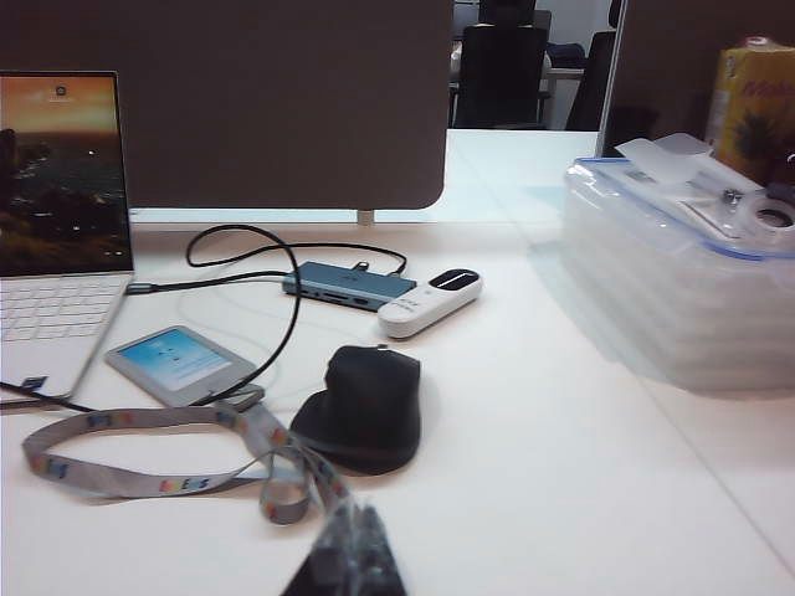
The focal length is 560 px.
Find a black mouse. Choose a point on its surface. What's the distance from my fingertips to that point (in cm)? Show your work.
Where the fingertips would meet: pixel (352, 516), depth ≈ 9.6 cm
Black mouse: pixel (360, 407), depth ≈ 34.1 cm
Forward = object depth - fingertip depth = 34.1 - 9.6 = 24.5 cm
Right of the fingertips ≈ -1.8 cm
Down from the fingertips ≈ 3.0 cm
Total distance = √(forward² + right² + down²) = √(24.5² + (-1.8)² + 3.0²) = 24.7 cm
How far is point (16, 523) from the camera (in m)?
0.29
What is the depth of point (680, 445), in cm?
36.5
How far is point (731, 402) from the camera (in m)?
0.41
